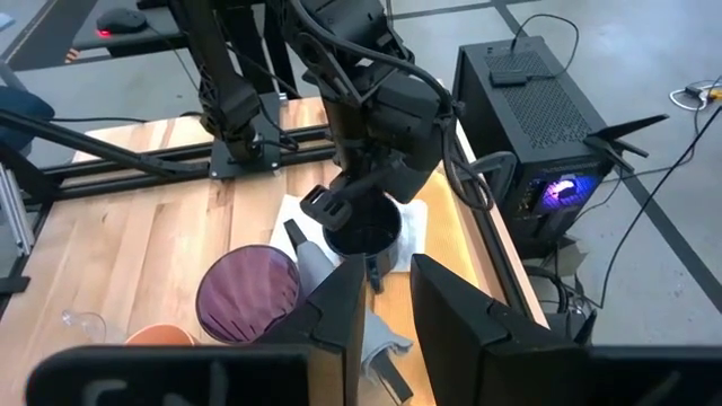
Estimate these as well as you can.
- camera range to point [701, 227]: 1.45 metres
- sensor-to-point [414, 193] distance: 0.40 metres
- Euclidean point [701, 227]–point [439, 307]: 1.93 metres
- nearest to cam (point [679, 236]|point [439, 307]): point [439, 307]
